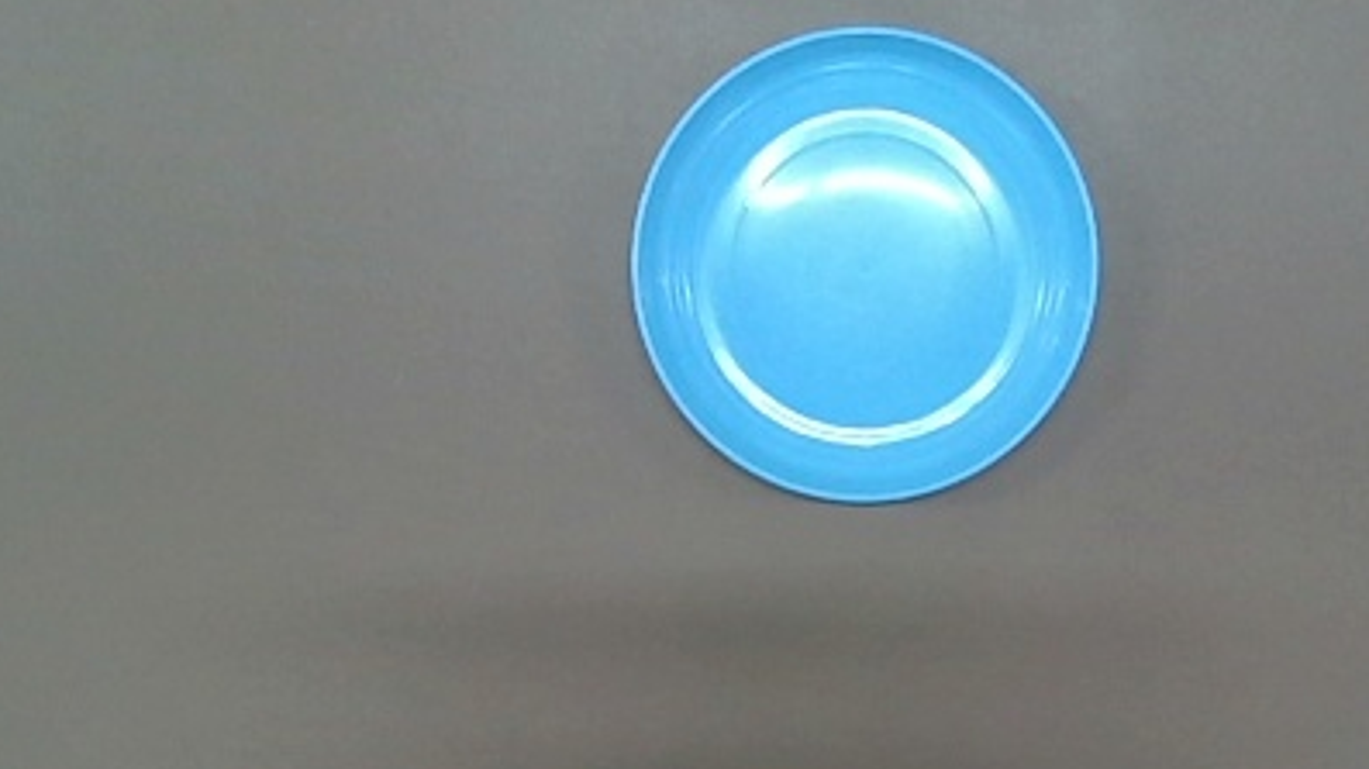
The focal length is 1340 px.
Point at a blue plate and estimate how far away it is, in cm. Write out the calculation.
Location: (867, 253)
Opposite edges: (867, 29), (867, 501)
Size in the image = 501 - 29 = 472 px
True size ≈ 19.8 cm
Depth = focal length · true size / size in the image = 1340 · 19.8 / 472 = 56.2 cm
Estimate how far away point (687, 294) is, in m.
0.578
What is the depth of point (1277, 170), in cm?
58.1
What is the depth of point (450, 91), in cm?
57.8
